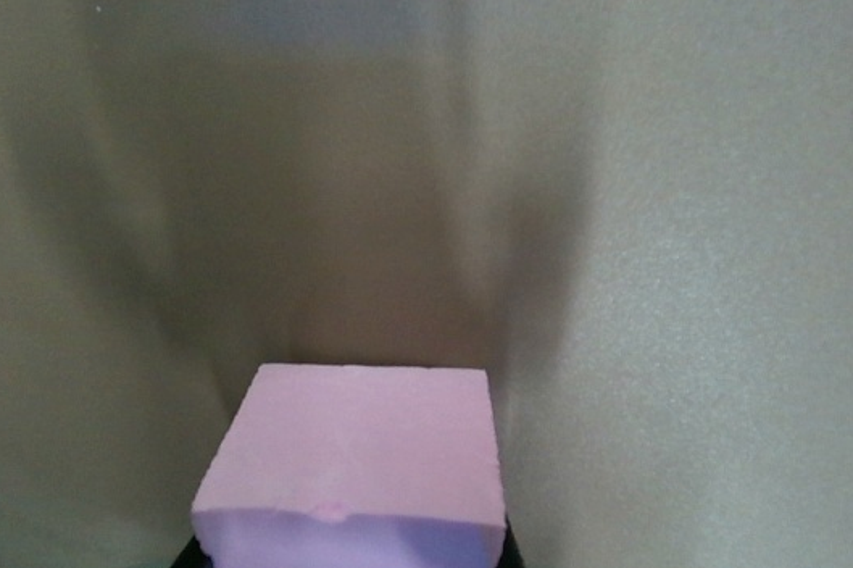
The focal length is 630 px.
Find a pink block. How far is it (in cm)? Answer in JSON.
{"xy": [350, 510], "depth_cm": 12.2}
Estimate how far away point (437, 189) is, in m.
0.149
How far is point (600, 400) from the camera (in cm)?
16.3
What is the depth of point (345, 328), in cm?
16.7
